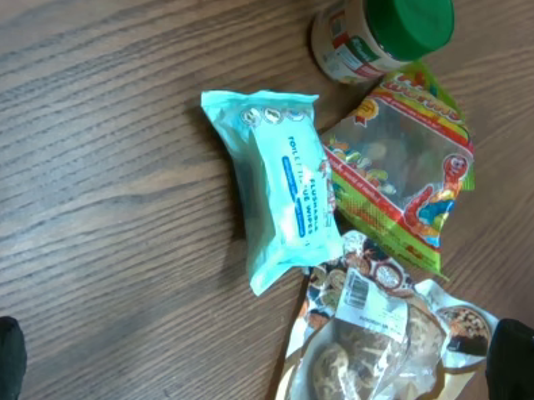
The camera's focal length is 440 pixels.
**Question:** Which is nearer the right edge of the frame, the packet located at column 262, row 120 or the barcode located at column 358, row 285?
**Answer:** the barcode

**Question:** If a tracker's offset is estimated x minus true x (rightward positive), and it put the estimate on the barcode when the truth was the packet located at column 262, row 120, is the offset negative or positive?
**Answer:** positive

